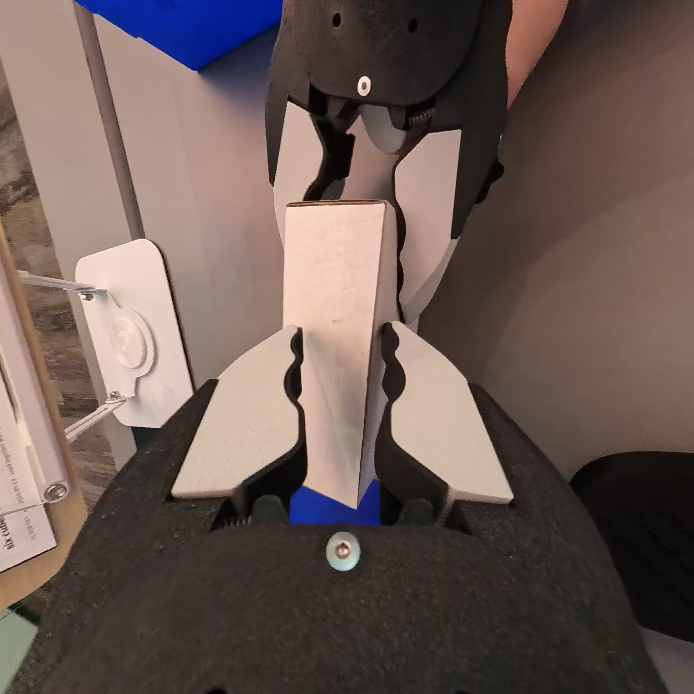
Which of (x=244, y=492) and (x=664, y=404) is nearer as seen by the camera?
(x=244, y=492)

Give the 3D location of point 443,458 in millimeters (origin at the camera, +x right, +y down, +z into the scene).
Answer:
(23, 27, 70)

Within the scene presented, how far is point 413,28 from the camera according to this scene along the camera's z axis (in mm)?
105

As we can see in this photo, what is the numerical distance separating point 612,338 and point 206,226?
0.35 metres

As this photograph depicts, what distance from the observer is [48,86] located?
333mm

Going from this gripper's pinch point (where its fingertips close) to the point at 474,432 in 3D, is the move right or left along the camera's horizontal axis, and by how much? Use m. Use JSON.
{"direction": "right", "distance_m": 0.035}

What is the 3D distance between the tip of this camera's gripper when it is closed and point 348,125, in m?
0.11

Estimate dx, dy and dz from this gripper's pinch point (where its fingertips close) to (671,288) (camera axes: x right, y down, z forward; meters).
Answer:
(0.194, -0.026, 0.029)

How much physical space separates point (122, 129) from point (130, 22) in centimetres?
13.3

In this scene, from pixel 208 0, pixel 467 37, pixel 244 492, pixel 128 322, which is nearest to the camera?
pixel 244 492

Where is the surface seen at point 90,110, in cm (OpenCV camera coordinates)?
(-27.8, -25.7, 31.5)

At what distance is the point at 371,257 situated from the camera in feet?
0.42

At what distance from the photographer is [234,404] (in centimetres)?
8.3

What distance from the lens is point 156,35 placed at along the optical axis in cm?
21.6

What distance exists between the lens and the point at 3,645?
111.16 inches

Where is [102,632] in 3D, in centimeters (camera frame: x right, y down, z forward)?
(-3.4, 4.0, 4.1)

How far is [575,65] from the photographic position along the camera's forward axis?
169 mm

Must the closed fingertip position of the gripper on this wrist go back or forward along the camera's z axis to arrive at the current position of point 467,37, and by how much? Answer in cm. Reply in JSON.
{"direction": "back", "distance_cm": 4.8}

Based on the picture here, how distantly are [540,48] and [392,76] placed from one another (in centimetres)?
7.3

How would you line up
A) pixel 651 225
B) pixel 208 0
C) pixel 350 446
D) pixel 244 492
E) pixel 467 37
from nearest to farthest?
pixel 244 492
pixel 467 37
pixel 350 446
pixel 651 225
pixel 208 0

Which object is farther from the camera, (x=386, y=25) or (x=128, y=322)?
(x=128, y=322)

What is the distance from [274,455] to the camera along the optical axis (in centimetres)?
6.9

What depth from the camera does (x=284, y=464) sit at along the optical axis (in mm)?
68

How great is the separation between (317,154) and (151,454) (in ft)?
0.47

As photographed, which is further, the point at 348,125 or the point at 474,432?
the point at 348,125

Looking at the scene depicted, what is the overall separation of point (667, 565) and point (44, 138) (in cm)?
71.2

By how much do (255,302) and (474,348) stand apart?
0.668 ft
